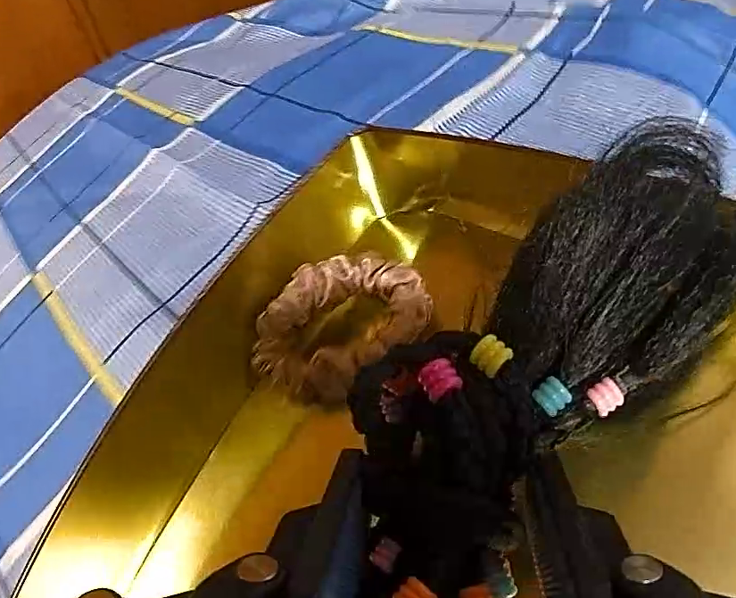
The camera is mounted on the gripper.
Tell me the distance between the camera and the spot at (370,465).
Answer:
109 millimetres from the camera.
The spot at (82,143) farther than the spot at (277,313) by?
Answer:
I'd say 212 millimetres.
What depth would a depth sensor at the camera report for the spot at (455,316)?
Answer:
The depth is 221 millimetres.
What depth would a depth sensor at the camera report for the spot at (31,213)?
Answer:
The camera is 383 millimetres from the spot at (31,213).
Out of the spot at (95,318) and the spot at (5,159), which is closer in?
Answer:
The spot at (95,318) is nearer the lens.
Let me check the distance from the spot at (277,313) to the spot at (95,318).
Answer:
Straight line: 137 millimetres.
